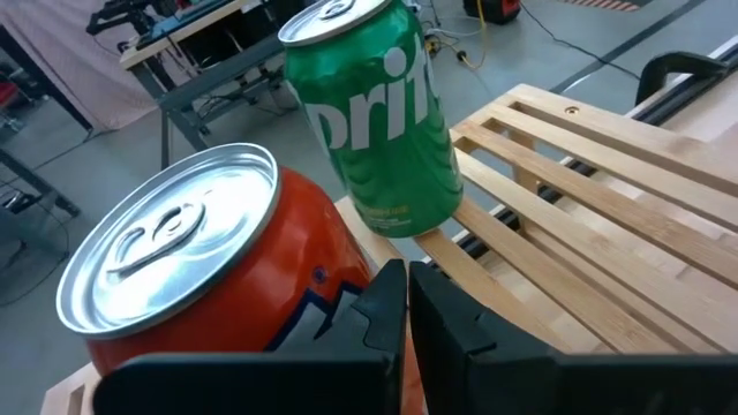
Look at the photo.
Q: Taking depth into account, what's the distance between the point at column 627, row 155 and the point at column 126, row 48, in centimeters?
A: They're about 285.3 centimeters apart.
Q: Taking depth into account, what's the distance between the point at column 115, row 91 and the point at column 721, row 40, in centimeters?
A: They're about 473.2 centimeters apart.
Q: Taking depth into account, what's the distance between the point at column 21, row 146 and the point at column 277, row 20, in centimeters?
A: They're about 397.0 centimeters apart.
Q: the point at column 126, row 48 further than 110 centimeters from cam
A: Yes
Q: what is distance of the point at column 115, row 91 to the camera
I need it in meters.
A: It's roughly 3.764 meters from the lens.
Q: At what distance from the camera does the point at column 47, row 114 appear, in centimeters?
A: The point at column 47, row 114 sits about 478.8 centimeters away.
